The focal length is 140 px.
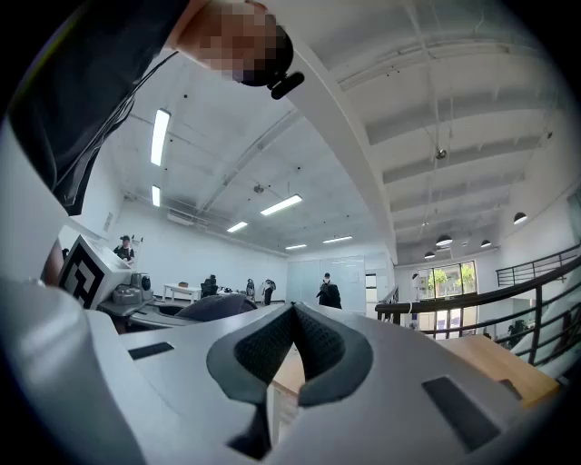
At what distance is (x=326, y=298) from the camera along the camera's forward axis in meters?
2.203

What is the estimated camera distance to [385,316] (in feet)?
3.321
